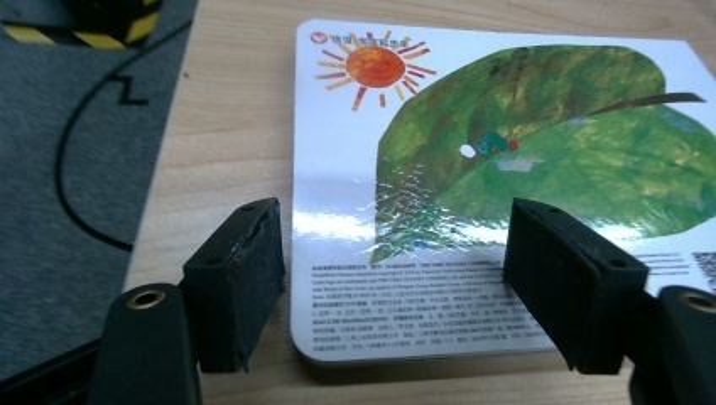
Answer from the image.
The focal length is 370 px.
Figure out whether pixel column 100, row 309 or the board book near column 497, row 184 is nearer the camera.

The board book near column 497, row 184.

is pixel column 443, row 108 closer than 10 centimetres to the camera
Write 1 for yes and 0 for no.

0

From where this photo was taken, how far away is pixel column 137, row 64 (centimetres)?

About 93.7 centimetres.

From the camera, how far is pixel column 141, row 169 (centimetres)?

About 80.1 centimetres.

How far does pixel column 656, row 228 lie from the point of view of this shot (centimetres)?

About 11.6 centimetres.

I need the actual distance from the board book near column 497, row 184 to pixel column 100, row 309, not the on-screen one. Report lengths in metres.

About 0.777 metres.

